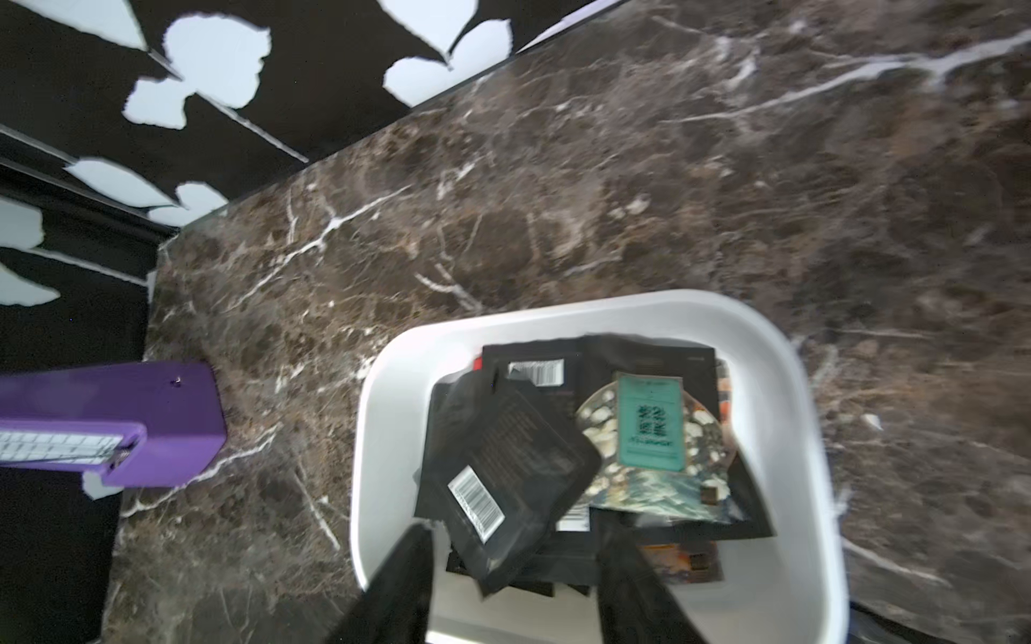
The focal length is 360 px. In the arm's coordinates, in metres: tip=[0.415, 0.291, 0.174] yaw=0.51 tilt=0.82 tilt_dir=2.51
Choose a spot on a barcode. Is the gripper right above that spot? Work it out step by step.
Barcode: at (467, 488)
Going straight down, the gripper lands at: (595, 487)
Offset right in the image ≈ -0.072 m
Offset up in the image ≈ -0.003 m
Image right, in the arm's axes = (cos(yaw), sin(yaw)) = (cos(0.51), sin(0.51)) = (0.873, 0.488)
Image up, in the arm's axes = (-sin(yaw), cos(yaw)) = (-0.488, 0.873)
Move = offset right * image right + offset up * image up = -0.072 * (0.873, 0.488) + (-0.003) * (-0.488, 0.873) = (-0.061, -0.038) m
Goal = tip + move = (0.415, 0.291) + (-0.061, -0.038) = (0.354, 0.253) m
Distance to move = sqrt((-0.061)^2 + (-0.038)^2) = 0.072 m
Lined up (within 0.02 m)? 0.072 >= 0.02, so no
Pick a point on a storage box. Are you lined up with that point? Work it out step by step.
Storage box: at (778, 600)
Going straight down, the gripper lands at: (595, 487)
Offset right in the image ≈ 0.076 m
Offset up in the image ≈ -0.044 m
Image right, in the arm's axes = (cos(yaw), sin(yaw)) = (cos(0.51), sin(0.51)) = (0.873, 0.488)
Image up, in the arm's axes = (-sin(yaw), cos(yaw)) = (-0.488, 0.873)
Move = offset right * image right + offset up * image up = 0.076 * (0.873, 0.488) + (-0.044) * (-0.488, 0.873) = (0.088, -0.001) m
Goal = tip + move = (0.415, 0.291) + (0.088, -0.001) = (0.503, 0.290) m
Distance to move = sqrt(0.088^2 + (-0.001)^2) = 0.088 m
Lined up (within 0.02 m)? 0.088 >= 0.02, so no
